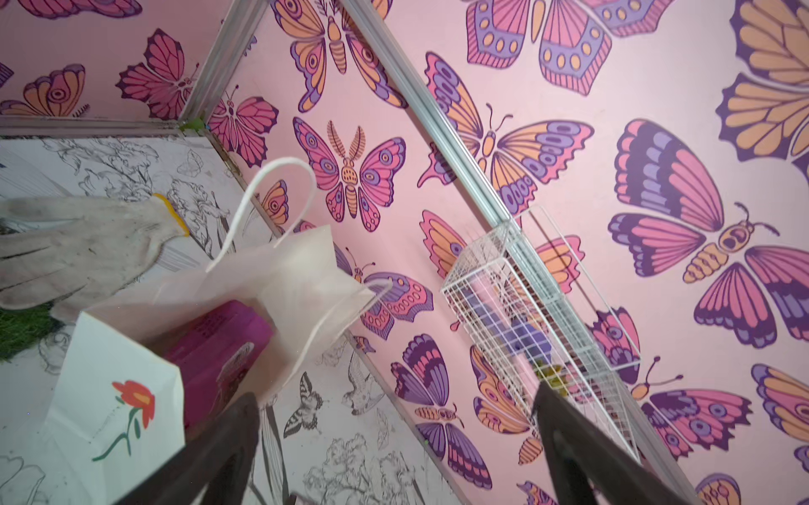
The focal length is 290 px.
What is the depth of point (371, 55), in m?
0.459
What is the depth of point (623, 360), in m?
0.459
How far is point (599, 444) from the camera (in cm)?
6.9
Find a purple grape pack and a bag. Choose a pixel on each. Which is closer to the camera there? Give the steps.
Purple grape pack: pixel (215, 354), depth ~ 28.9 cm
Bag: pixel (113, 421), depth ~ 21.8 cm
Comparison: 21.8 < 28.9
Closer: bag
